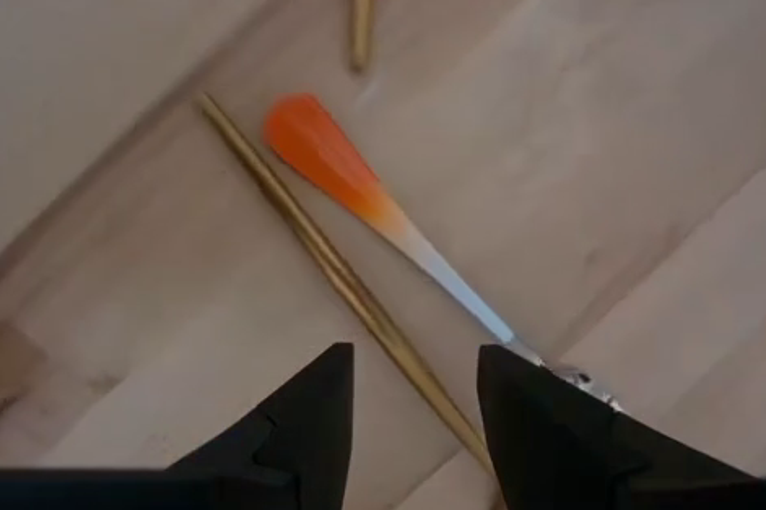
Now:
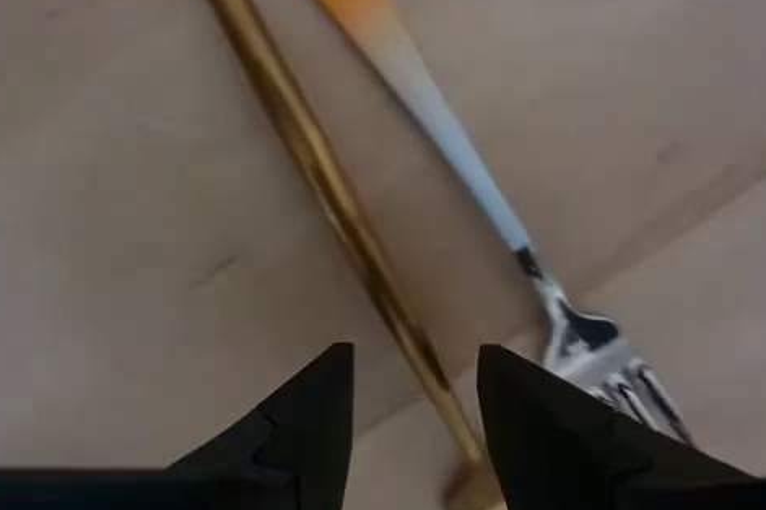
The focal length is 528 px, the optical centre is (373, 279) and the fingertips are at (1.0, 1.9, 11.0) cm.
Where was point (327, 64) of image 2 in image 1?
[362, 247]
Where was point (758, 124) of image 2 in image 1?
[646, 227]
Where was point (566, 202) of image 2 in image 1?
[532, 302]
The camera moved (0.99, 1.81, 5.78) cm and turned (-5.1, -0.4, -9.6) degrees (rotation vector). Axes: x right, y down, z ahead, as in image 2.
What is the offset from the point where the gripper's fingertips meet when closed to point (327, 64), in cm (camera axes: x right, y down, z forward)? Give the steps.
Same point in image 1: (362, 247)
Lens distortion: small
With the camera's turn undone = (362, 247) rotated by (5.1, 0.4, 9.6) degrees = (375, 199)
Parallax in y = 199 - 64 = 135 px
Pixels from centre = 199 - 279 = -80 px
Depth = (focal length * move down - pixels from centre * move ahead) / parallax = (528 * 1.81 - (-80) * 5.78) / 135 = (955.68 - (-462.4)) / 135 = 1418.08 / 135 = 10.5 cm
Right of the camera = (x - centre x) * depth / focal length = (327 - 373) * 10.5 / 528 = -0.9 cm
Down from the camera = (y - centre y) * depth / focal length = (64 - 279) * 10.5 / 528 = -4.3 cm
Offset = (right, down, depth) - fingertips = (-0.9, -4.3, 10.5) - (1.0, 1.9, 11.0) = (-1.9, -6.2, -0.5) cm
Would closing now pinch that exact spot? no
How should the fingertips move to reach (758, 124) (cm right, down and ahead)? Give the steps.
Same point in image 1: (646, 227)
Lens distortion: small
With the camera's turn undone = (646, 227) rotated by (5.1, 0.4, 9.6) degrees = (662, 226)
Parallax in y = 226 - 124 = 102 px
Pixels from centre = 226 - 279 = -53 px
Depth = (focal length * move down - pixels from centre * move ahead) / parallax = (528 * 1.81 - (-53) * 5.78) / 102 = (955.68 - (-306.34)) / 102 = 1262.02 / 102 = 12.4 cm
Right of the camera: about 9.2 cm
Down from the camera: about -3.7 cm
Offset = (right, down, depth) - fingertips = (9.2, -3.7, 12.4) - (1.0, 1.9, 11.0) = (8.2, -5.6, 1.4) cm
Would closing now pinch that exact spot? no
